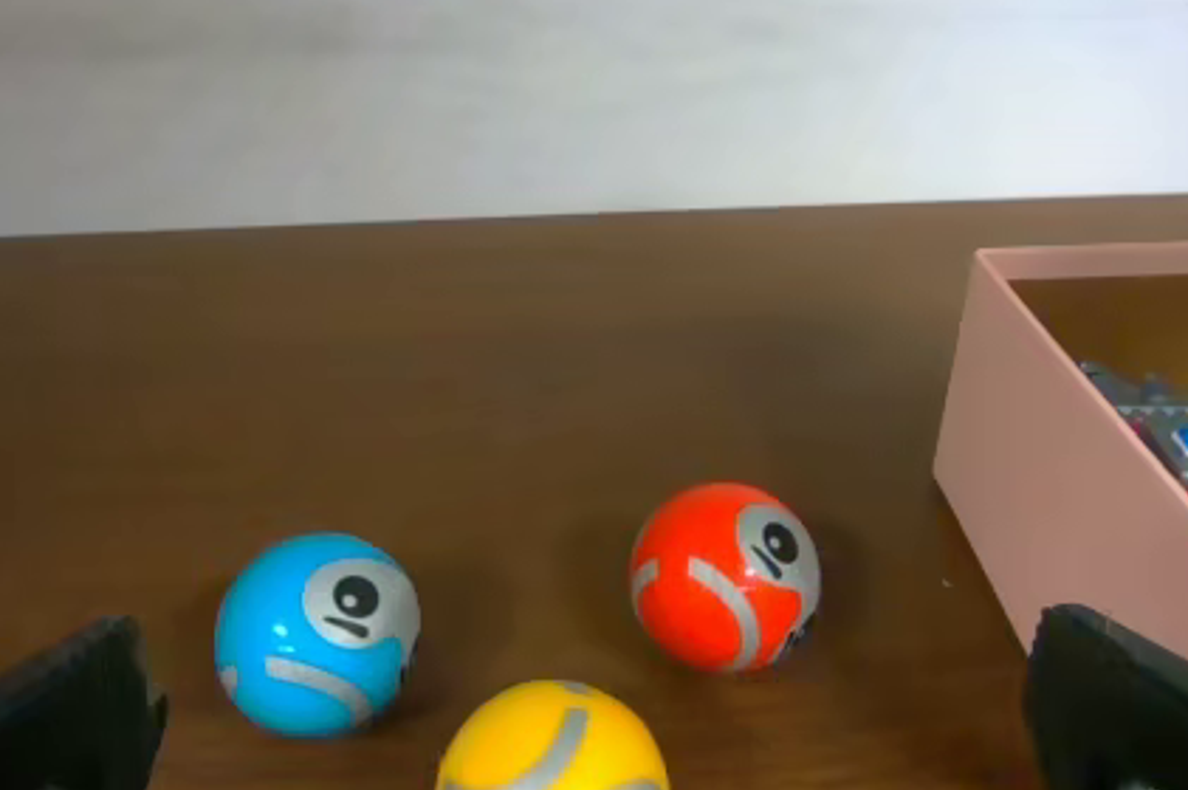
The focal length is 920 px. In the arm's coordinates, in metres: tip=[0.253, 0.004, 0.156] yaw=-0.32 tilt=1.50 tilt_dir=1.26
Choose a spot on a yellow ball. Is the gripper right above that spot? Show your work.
Yellow ball: at (551, 774)
Going straight down, the gripper lands: below the image
Gap right in the image ≈ -0.014 m
Gap up in the image ≈ 0.065 m
Image right, in the arm's axes = (cos(yaw), sin(yaw)) = (cos(-0.32), sin(-0.32)) = (0.949, -0.315)
Image up, in the arm's axes = (-sin(yaw), cos(yaw)) = (0.315, 0.949)
Move = gap right × image right + gap up × image up = -0.014 × (0.949, -0.315) + 0.065 × (0.315, 0.949) = (0.007, 0.066) m
Target = tip + move = (0.253, 0.004) + (0.007, 0.066) = (0.260, 0.070) m
Length of the move = √(0.007² + 0.066²) = 0.066 m
Lined up (within 0.02 m)? 0.066 ≥ 0.02, so no
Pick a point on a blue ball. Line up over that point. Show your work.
Blue ball: at (320, 619)
Going straight down, the gripper lands: below the image
Gap right in the image ≈ -0.080 m
Gap up in the image ≈ 0.112 m
Image right, in the arm's axes = (cos(yaw), sin(yaw)) = (cos(-0.32), sin(-0.32)) = (0.949, -0.315)
Image up, in the arm's axes = (-sin(yaw), cos(yaw)) = (0.315, 0.949)
Move = gap right × image right + gap up × image up = -0.080 × (0.949, -0.315) + 0.112 × (0.315, 0.949) = (-0.041, 0.131) m
Target = tip + move = (0.253, 0.004) + (-0.041, 0.131) = (0.212, 0.135) m
Length of the move = √((-0.041)² + 0.131²) = 0.137 m
Already lined up (within 0.02 m)? 0.137 ≥ 0.02, so no
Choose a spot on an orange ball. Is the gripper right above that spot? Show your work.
Orange ball: at (726, 576)
Going straight down, the gripper lands: below the image
Gap right in the image ≈ 0.033 m
Gap up in the image ≈ 0.131 m
Image right, in the arm's axes = (cos(yaw), sin(yaw)) = (cos(-0.32), sin(-0.32)) = (0.949, -0.315)
Image up, in the arm's axes = (-sin(yaw), cos(yaw)) = (0.315, 0.949)
Move = gap right × image right + gap up × image up = 0.033 × (0.949, -0.315) + 0.131 × (0.315, 0.949) = (0.073, 0.114) m
Target = tip + move = (0.253, 0.004) + (0.073, 0.114) = (0.326, 0.118) m
Length of the move = √(0.073² + 0.114²) = 0.135 m
Lined up (within 0.02 m)? 0.135 ≥ 0.02, so no
